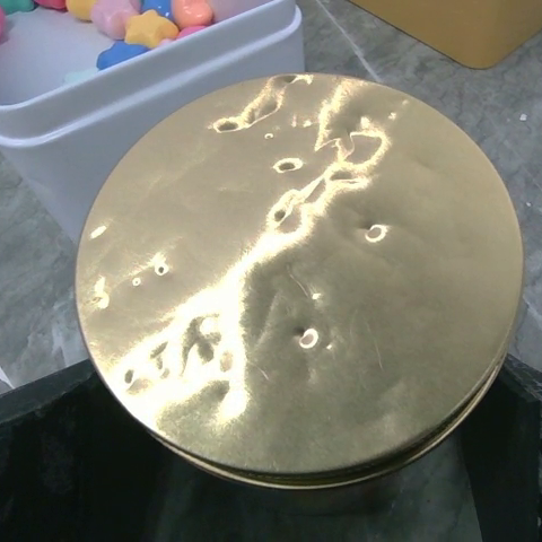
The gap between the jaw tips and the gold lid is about 6.6 cm.
